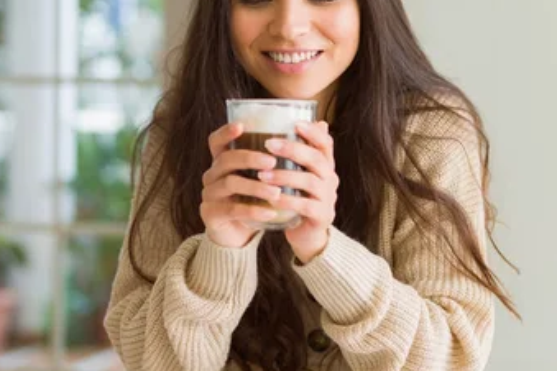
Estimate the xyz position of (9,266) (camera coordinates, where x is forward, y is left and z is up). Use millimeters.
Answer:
(6210, 1635, -494)

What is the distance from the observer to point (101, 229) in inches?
114

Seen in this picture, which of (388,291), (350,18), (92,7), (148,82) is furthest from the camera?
(92,7)

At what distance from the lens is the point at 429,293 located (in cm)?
140

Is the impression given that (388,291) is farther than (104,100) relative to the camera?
No

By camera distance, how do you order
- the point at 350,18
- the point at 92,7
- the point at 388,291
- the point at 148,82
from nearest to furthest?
the point at 388,291, the point at 350,18, the point at 148,82, the point at 92,7

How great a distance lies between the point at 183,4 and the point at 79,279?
128 inches

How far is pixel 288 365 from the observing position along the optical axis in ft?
5.12

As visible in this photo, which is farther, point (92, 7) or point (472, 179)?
point (92, 7)

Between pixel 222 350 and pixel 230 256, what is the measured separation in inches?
7.3

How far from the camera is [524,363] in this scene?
2263mm

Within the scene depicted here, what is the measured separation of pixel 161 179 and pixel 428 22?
3.09ft

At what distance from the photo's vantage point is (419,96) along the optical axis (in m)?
1.61

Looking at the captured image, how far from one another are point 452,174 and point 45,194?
5009 millimetres

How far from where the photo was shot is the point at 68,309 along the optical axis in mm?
5705

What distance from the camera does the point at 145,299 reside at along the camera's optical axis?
1.49m

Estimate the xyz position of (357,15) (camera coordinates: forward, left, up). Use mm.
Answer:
(1529, -118, 254)

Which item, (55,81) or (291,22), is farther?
(55,81)

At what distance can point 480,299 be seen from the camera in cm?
140

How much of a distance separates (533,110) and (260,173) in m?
1.25

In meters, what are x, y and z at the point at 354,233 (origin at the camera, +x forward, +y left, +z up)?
(1.59, -0.12, -0.08)

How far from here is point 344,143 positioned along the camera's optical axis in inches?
62.7

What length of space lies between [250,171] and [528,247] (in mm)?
1240
